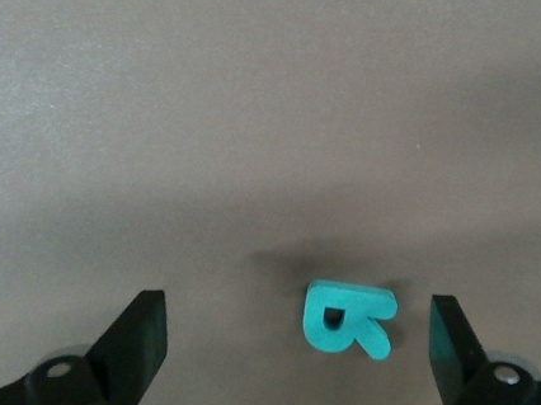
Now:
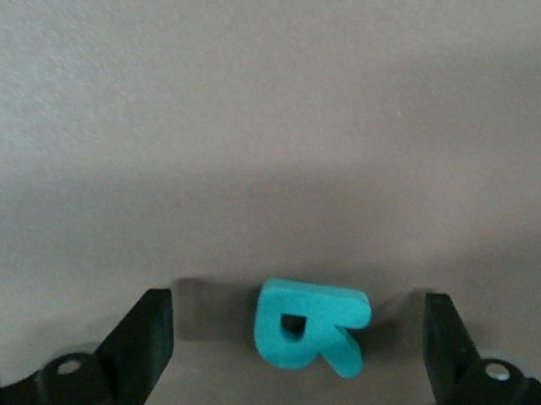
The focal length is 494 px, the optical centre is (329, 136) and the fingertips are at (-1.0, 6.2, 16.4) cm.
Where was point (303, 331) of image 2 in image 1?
[342, 321]
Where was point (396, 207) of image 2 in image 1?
[417, 217]
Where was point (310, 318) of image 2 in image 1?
[348, 310]
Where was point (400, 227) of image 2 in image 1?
[419, 233]
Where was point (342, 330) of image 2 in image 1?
[373, 321]
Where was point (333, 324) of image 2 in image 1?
[366, 316]
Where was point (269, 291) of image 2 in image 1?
[315, 289]
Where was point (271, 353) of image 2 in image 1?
[315, 339]
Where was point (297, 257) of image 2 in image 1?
[326, 256]
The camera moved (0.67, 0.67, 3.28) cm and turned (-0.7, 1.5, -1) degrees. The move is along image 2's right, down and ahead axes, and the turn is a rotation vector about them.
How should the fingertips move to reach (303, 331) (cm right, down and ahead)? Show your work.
In image 1: (342, 321)
Lens distortion: small
With the camera's turn undone = (342, 321) rotated by (0.7, -1.5, 1) degrees = (326, 314)
Shift in x = 326 - 303 = 23 px
Pixels from centre = 326 - 329 = -3 px
Depth = (focal length * move right - pixels from centre * move ahead) / shift = (494 * 0.67 - (-3) * 3.28) / 23 = (330.98 - (-9.84)) / 23 = 340.82 / 23 = 14.8 cm
Right of the camera = (x - centre x) * depth / focal length = (303 - 329) * 14.8 / 494 = -0.8 cm
Down from the camera = (y - centre y) * depth / focal length = (331 - 136) * 14.8 / 494 = 5.8 cm
Offset = (right, down, depth) - fingertips = (-0.8, 5.8, 14.8) - (-1.0, 6.2, 16.4) = (0.2, -0.4, -1.6) cm
Between the fingers? yes
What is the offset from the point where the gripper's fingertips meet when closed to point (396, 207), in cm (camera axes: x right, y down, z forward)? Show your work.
In image 1: (417, 217)
Lens distortion: small
With the camera's turn undone = (417, 217) rotated by (0.7, -1.5, 1) degrees = (402, 212)
Shift in x = 402 - 396 = 6 px, too small to triangulate
Depth ~ 15.1 cm
Right of the camera = (x - centre x) * depth / focal length = (396 - 329) * 15.1 / 494 = 2.0 cm
Down from the camera = (y - centre y) * depth / focal length = (207 - 136) * 15.1 / 494 = 2.2 cm
Offset = (right, down, depth) - fingertips = (2.0, 2.2, 15.1) - (-1.0, 6.2, 16.4) = (3.0, -4.0, -1.3) cm
Between the fingers? no
